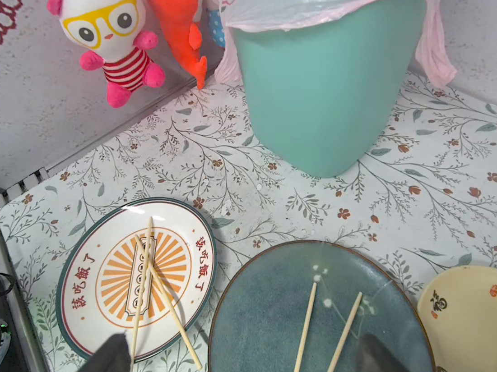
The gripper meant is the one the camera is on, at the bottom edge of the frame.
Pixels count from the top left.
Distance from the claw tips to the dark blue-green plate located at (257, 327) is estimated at 25.6 centimeters.
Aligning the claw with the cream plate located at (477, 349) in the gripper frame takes 23.2 centimeters right and 18.7 centimeters down.
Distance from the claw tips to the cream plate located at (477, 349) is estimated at 32.9 centimeters.
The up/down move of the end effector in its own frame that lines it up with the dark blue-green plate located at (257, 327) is 19.4 centimeters down.
